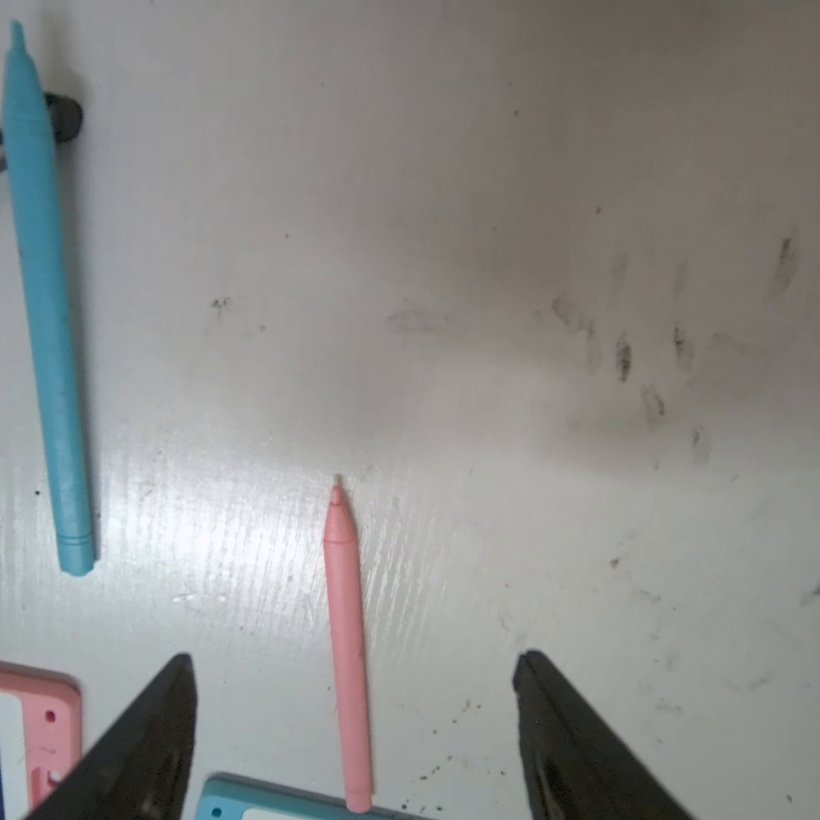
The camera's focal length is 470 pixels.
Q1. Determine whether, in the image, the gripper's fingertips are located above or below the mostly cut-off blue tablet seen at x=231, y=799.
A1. above

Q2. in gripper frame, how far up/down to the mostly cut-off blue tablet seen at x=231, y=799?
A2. down by 9.3 centimeters

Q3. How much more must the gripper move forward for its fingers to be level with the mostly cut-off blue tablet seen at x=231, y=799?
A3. 2.6 centimeters

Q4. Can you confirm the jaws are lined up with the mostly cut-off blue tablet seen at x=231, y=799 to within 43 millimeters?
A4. no

